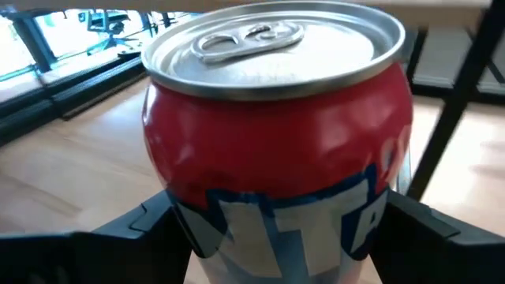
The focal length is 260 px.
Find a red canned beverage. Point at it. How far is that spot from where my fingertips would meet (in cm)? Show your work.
Where the fingertips would meet: pixel (281, 186), depth ≈ 10.9 cm
Red canned beverage: pixel (278, 114), depth ≈ 5.1 cm
Ahead = object depth - fingertip depth = 5.1 - 10.9 = -5.8 cm
Right of the fingertips ≈ -0.6 cm
Down from the fingertips ≈ -2.4 cm
Straight-line distance = √(ahead² + right² + down²) = √((-5.8)² + (-0.6)² + (-2.4)²) = 6.3 cm
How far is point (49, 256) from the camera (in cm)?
3.5
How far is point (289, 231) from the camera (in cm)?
5.9
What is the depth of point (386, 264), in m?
0.082
